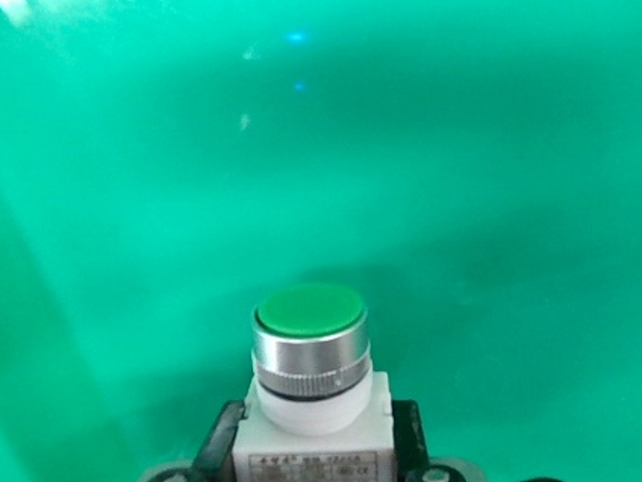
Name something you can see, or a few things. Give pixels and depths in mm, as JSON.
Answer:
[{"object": "white-bodied green button", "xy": [311, 325], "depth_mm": 129}, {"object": "tray", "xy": [551, 96], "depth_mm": 143}]

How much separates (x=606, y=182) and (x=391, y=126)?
0.060m

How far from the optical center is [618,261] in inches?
6.28

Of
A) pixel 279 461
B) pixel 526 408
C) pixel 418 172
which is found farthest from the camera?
pixel 526 408

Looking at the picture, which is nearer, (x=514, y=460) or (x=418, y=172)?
(x=418, y=172)

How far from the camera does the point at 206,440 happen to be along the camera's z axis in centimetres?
14.0

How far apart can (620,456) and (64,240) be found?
0.182 m

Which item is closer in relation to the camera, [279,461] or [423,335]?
[279,461]

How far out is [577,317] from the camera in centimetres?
16.6

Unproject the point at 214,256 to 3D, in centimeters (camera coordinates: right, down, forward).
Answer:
(-2.8, 0.4, 15.9)

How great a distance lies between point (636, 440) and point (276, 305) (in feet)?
0.430

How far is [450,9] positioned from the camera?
136 millimetres

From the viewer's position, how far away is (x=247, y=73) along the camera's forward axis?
142 mm

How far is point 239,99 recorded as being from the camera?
14.4cm

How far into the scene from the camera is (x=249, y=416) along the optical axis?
14.2cm

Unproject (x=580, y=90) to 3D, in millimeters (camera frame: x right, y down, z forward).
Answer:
(65, -38, 142)

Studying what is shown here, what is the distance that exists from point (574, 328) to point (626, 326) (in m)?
0.016

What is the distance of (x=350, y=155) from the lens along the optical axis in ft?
0.488
